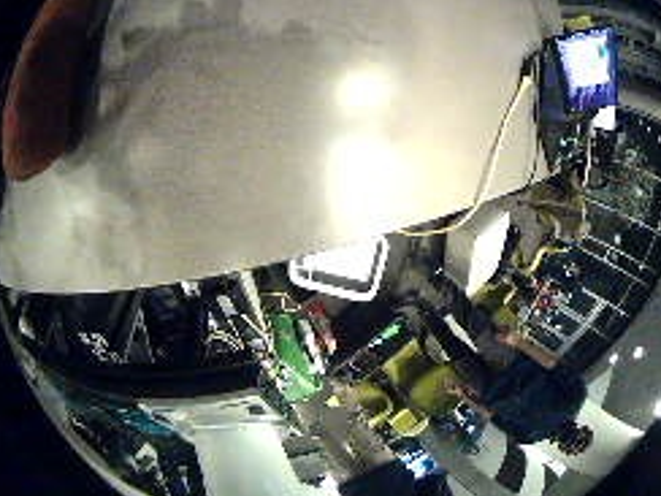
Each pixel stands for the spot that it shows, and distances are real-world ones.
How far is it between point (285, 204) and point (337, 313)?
4.066 feet

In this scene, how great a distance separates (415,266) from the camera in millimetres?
1322

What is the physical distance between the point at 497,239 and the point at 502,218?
0.174 meters

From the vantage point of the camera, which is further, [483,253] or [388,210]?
[483,253]

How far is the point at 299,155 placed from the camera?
0.443 feet

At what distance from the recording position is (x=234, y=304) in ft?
1.859

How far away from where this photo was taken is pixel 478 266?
123.3 centimetres

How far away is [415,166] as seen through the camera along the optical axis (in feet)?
0.590

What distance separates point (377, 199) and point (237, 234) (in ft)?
0.409

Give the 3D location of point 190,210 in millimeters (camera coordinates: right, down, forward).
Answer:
(-98, -22, 125)

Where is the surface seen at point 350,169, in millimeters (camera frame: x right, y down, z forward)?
(16, -63, 155)

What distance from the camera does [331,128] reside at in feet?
0.435

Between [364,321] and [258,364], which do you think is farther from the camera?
[364,321]

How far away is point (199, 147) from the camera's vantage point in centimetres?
10.7

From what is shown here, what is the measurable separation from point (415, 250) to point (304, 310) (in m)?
0.793

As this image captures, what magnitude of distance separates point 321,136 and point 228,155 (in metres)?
0.066

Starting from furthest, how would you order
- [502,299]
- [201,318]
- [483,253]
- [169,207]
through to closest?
[502,299] → [483,253] → [201,318] → [169,207]

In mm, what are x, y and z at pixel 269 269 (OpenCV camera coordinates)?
(-250, 94, 835)

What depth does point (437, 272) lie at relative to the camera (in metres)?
1.188

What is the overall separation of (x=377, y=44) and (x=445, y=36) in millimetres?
99

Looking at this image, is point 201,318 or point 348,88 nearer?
point 348,88

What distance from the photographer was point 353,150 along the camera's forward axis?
0.148m

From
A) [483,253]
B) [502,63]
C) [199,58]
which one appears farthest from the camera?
[483,253]
